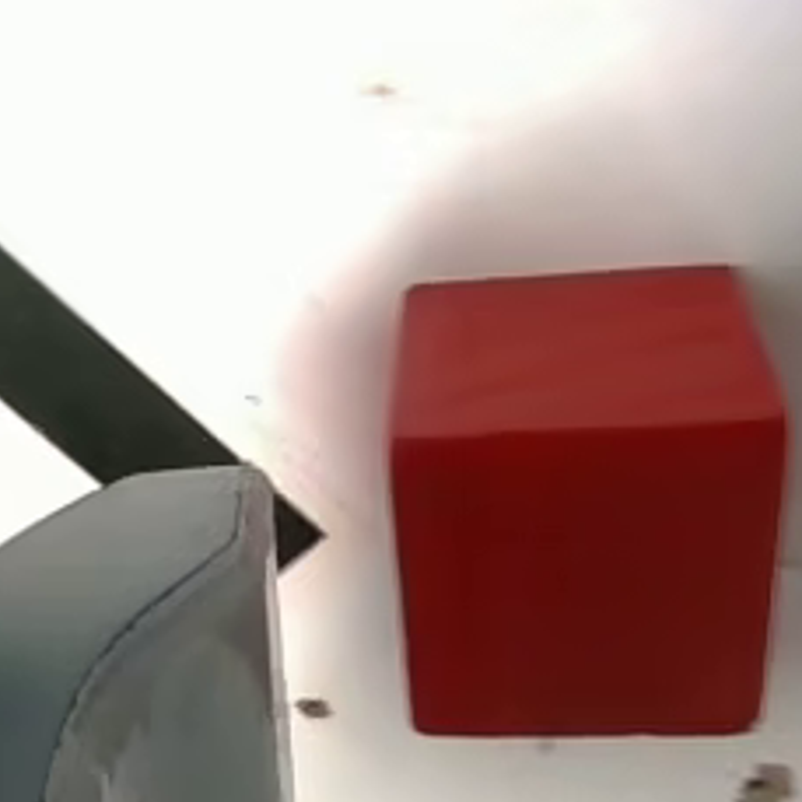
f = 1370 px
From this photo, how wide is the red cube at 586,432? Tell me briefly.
3.9 centimetres or so.
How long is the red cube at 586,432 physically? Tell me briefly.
That's around 5.5 centimetres.
